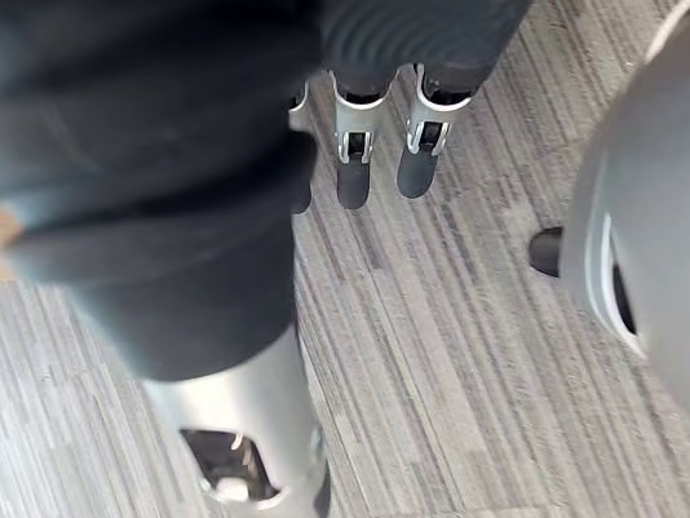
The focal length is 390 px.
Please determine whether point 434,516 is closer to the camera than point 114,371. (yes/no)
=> Yes.
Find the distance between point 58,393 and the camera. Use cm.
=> 107
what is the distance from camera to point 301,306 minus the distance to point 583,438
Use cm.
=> 17
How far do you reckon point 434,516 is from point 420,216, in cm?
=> 47
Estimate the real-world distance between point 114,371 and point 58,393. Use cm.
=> 32
